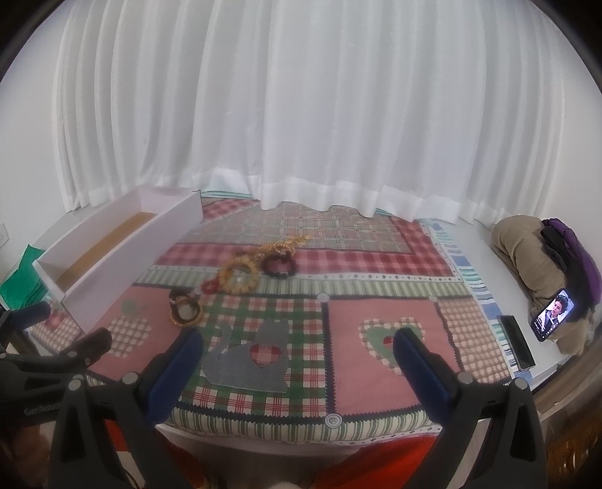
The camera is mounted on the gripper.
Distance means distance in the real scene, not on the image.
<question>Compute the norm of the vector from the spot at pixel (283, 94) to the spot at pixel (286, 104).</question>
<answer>The distance is about 32 mm.</answer>
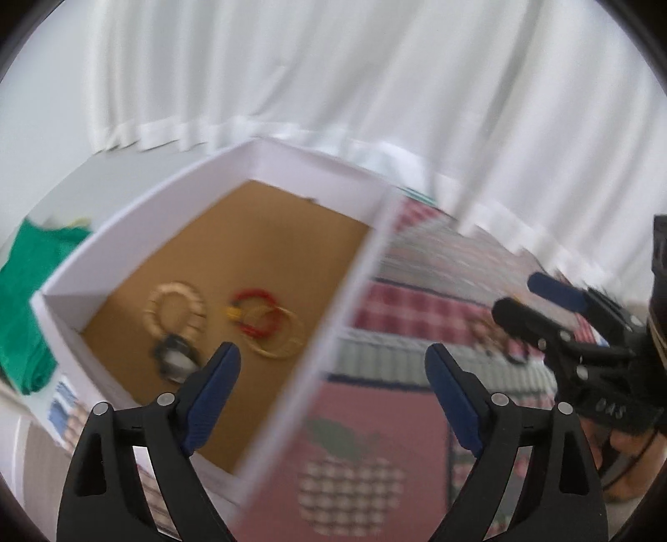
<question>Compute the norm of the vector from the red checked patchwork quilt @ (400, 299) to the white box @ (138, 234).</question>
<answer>The distance is about 390 mm.</answer>
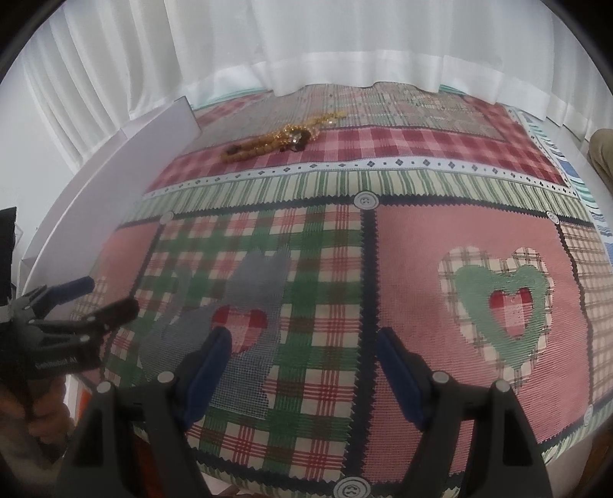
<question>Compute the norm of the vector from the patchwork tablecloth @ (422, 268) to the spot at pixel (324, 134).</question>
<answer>The distance is about 237 mm.</answer>
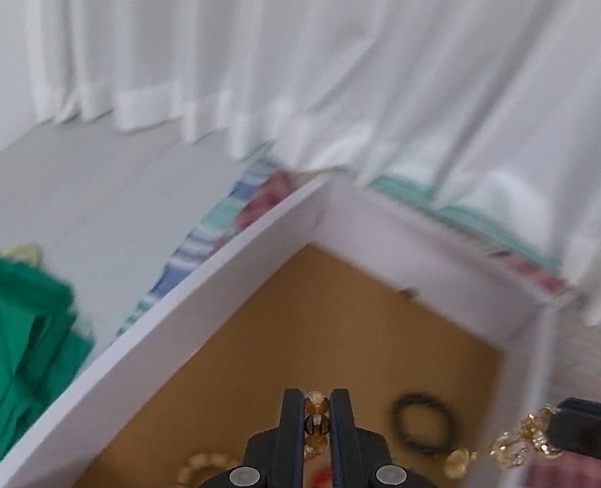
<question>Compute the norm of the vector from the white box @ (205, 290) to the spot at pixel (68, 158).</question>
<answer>The distance is about 500 mm.</answer>
